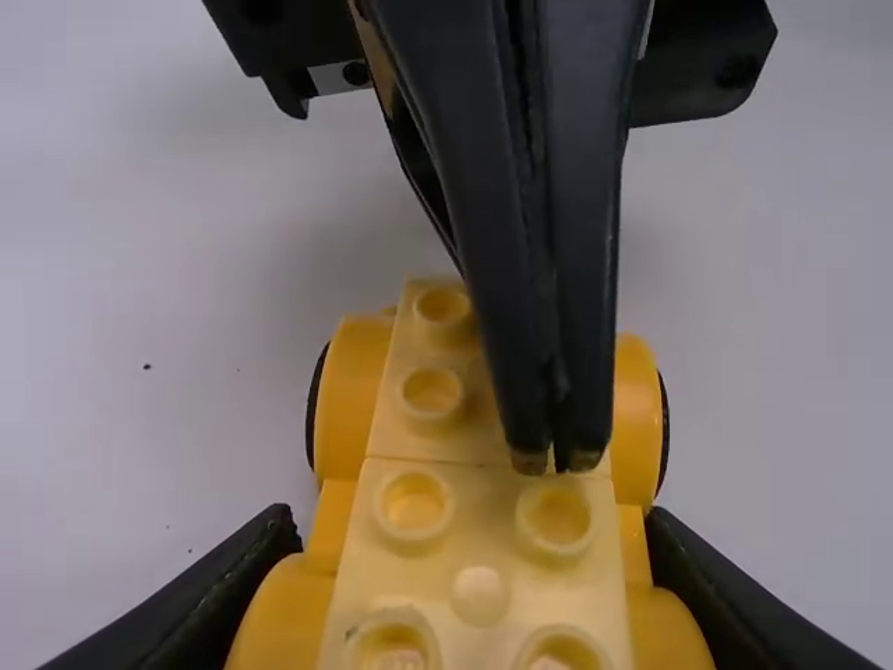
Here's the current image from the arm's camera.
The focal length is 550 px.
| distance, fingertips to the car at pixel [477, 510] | 3 cm. |
